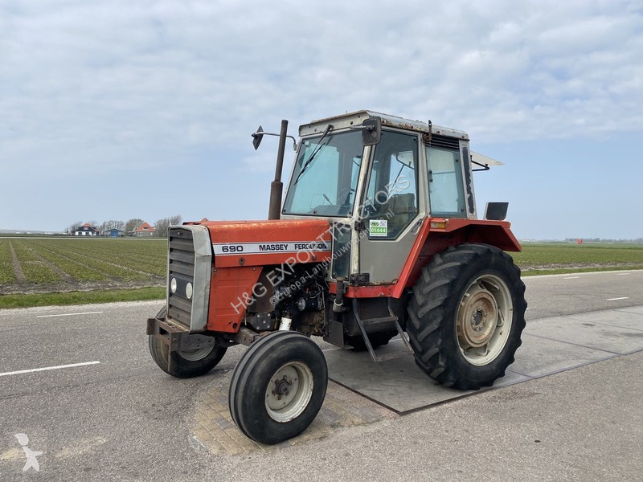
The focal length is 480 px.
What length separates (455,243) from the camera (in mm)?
4969

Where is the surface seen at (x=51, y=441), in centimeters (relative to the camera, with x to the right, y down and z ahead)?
(-196, 145, 345)

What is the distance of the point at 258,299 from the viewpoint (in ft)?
13.5

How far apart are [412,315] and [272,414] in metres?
1.60

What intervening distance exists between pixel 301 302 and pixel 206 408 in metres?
1.21

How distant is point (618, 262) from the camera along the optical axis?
93.5ft

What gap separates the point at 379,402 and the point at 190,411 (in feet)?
5.37

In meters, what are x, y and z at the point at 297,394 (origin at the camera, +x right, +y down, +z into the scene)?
(-0.18, 1.19, 3.69)

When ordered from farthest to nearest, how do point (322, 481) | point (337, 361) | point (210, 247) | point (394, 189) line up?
1. point (337, 361)
2. point (394, 189)
3. point (210, 247)
4. point (322, 481)

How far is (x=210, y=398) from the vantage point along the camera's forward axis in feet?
14.2

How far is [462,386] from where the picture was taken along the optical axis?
448 centimetres

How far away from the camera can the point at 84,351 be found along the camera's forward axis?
5883 millimetres

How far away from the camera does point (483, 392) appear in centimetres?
458

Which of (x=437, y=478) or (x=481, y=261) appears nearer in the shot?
(x=437, y=478)

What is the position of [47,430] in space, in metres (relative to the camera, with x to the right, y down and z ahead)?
(-2.10, 1.44, 3.64)

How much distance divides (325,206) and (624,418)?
10.3 feet

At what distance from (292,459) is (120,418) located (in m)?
1.58

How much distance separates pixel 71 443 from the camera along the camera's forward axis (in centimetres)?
343

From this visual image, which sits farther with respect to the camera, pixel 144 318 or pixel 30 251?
pixel 30 251

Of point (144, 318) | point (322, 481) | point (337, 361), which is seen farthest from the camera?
point (144, 318)

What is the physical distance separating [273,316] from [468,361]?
6.50ft

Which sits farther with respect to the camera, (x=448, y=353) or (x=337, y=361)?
(x=337, y=361)

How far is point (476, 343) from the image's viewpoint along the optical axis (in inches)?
191
